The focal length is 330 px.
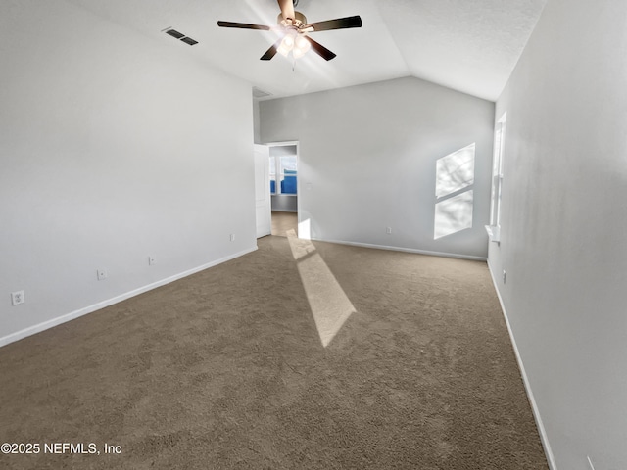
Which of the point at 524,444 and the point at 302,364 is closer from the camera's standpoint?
the point at 524,444

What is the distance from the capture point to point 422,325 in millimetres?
3016

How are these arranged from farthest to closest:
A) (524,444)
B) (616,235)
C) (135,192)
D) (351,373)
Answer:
(135,192) > (351,373) > (524,444) > (616,235)

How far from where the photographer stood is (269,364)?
2416 millimetres

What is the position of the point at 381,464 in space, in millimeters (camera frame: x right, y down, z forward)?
(325, 1098, 1564)

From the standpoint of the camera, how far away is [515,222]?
2816 mm

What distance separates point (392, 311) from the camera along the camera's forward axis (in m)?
3.32

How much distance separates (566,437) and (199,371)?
2120mm

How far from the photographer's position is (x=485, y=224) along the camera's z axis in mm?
5145

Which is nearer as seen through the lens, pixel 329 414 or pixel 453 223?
pixel 329 414

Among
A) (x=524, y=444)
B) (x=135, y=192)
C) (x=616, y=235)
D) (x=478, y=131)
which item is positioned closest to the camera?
(x=616, y=235)

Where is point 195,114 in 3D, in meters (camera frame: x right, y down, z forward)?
(-1.65, -1.69, 4.57)

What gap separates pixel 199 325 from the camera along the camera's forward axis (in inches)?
121

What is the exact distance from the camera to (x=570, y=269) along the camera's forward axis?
4.66 ft

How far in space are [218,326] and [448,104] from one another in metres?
4.68

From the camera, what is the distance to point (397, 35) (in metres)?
3.70

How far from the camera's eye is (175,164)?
4340 millimetres

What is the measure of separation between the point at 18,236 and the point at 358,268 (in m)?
3.80

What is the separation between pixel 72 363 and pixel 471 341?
3150 mm

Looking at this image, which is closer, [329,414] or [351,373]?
[329,414]

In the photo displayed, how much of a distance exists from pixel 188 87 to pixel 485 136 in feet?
14.3

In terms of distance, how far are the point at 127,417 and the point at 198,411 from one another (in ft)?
1.30

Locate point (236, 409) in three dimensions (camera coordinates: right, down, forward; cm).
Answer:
(-46, 104, 195)
